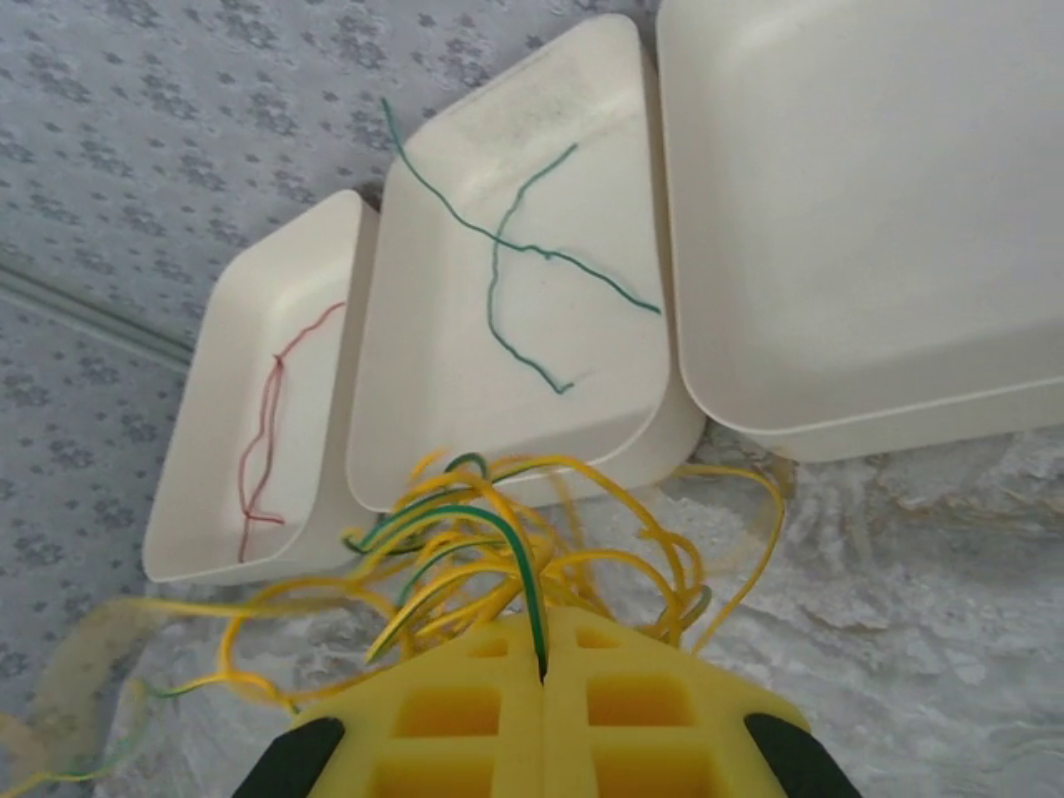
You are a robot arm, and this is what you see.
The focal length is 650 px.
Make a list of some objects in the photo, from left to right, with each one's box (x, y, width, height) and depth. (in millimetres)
- white plastic tray: [143, 191, 234, 393]; 751 mm
- red wire: [238, 301, 108, 263]; 720 mm
- white plastic tray: [347, 15, 358, 495]; 552 mm
- white plastic tray: [658, 0, 406, 461]; 385 mm

